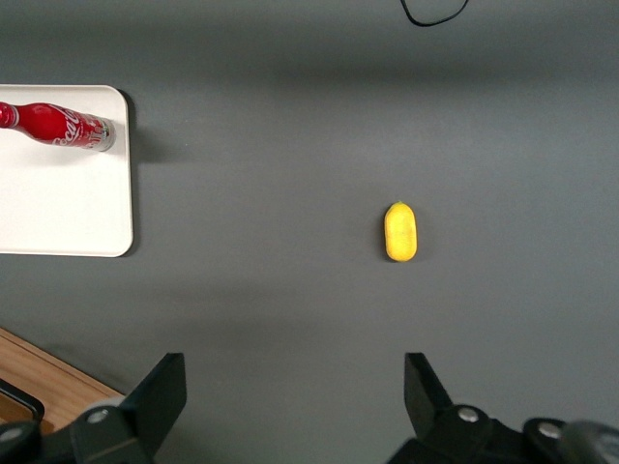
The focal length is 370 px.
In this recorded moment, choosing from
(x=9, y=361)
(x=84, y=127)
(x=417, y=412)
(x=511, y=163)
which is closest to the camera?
(x=417, y=412)

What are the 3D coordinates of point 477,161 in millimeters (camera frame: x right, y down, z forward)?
(244, -105, 555)

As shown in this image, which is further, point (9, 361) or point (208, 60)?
point (9, 361)

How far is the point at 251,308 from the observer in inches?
23.65

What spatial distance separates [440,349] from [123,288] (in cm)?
52.4

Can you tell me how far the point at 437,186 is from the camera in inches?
22.12

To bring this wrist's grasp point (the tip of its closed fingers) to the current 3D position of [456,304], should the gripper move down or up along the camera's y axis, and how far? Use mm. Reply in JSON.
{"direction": "down", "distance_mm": 59}

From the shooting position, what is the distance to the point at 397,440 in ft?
2.029

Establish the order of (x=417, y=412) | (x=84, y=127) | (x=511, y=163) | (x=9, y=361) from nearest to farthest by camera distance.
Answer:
(x=417, y=412)
(x=84, y=127)
(x=511, y=163)
(x=9, y=361)

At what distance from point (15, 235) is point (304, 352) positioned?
51.0cm

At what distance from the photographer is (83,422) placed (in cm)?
9.5

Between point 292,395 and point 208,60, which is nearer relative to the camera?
point 208,60

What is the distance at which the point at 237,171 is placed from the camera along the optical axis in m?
0.574

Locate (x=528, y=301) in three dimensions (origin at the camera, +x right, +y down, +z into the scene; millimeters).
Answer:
(335, 108, 578)

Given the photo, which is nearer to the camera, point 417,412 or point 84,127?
point 417,412

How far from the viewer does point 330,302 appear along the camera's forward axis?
0.593 metres

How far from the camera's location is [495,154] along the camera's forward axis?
1.813ft

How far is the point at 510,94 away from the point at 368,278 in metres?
0.344

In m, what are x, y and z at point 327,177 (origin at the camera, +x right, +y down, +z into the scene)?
(0.020, -0.084, 0.569)

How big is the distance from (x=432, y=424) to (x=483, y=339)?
0.559 meters

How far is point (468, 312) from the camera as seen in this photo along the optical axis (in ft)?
1.917

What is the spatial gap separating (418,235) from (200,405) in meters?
0.459

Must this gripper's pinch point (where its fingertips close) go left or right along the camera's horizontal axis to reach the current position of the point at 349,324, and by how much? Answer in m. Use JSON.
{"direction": "right", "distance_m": 0.067}

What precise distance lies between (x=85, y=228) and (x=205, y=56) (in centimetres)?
33.3

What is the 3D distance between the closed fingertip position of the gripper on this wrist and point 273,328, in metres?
0.463

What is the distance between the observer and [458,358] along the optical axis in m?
0.595

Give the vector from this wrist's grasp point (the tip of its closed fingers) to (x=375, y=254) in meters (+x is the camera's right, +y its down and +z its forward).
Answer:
(0.105, -0.019, 0.425)
